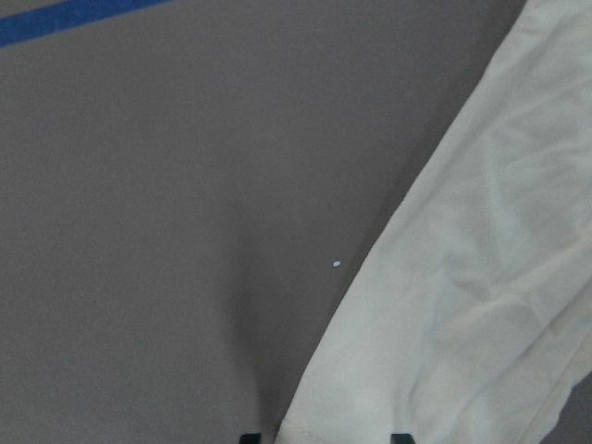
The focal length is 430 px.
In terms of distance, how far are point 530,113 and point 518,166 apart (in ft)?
0.074

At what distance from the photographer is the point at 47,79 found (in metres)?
0.151

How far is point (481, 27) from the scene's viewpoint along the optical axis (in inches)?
6.94

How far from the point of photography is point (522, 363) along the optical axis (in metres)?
0.171

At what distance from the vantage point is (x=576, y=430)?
183 mm

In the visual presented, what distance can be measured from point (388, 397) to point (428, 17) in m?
0.151

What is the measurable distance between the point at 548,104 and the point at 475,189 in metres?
0.048

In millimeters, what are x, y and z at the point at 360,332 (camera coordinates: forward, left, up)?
(164, -24, -41)

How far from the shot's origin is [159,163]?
6.16 inches

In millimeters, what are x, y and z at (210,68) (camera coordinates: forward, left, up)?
(159, 32, 58)

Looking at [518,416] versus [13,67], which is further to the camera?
[518,416]

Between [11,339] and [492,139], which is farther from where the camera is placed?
[492,139]

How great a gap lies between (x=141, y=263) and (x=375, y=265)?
0.285 ft

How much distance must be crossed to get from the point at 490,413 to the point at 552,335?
0.040m

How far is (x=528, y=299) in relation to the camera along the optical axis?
172 mm

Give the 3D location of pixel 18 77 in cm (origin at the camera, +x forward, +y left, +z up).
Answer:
(14.9, 9.7, 5.1)

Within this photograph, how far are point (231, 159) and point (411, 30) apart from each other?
0.290ft

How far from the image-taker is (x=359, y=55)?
0.552 ft

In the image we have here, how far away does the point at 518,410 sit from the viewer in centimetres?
17.2

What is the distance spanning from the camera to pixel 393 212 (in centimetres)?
17.0
